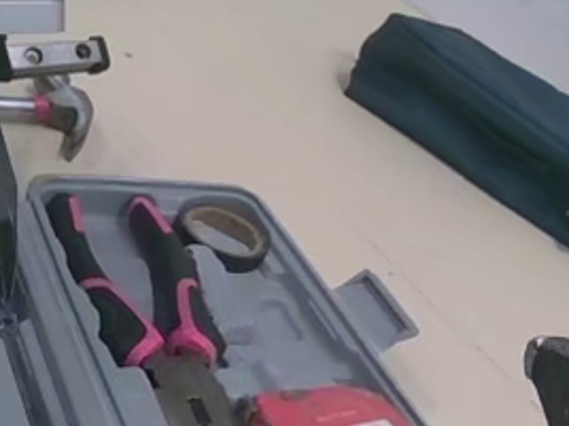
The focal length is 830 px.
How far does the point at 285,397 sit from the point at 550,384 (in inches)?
7.83

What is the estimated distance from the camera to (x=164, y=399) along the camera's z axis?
26.8cm

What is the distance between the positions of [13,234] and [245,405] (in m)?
0.101

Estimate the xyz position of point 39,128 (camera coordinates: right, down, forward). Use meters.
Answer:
(-0.126, -0.043, 0.421)

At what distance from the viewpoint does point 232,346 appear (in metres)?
0.314

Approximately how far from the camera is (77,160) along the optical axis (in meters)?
0.407

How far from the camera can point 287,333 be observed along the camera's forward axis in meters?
0.332

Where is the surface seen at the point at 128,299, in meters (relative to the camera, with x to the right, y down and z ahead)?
(-0.057, 0.032, 0.301)

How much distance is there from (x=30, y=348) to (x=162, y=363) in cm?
4.6

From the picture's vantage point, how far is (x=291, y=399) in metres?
0.291

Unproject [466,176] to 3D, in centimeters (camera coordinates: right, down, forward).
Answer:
(12.5, -2.4, 60.5)

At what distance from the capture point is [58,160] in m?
0.400

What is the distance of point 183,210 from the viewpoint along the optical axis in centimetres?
38.1

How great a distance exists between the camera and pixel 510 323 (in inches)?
17.45

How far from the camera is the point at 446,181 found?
57.8cm

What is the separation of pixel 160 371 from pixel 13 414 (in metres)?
0.059
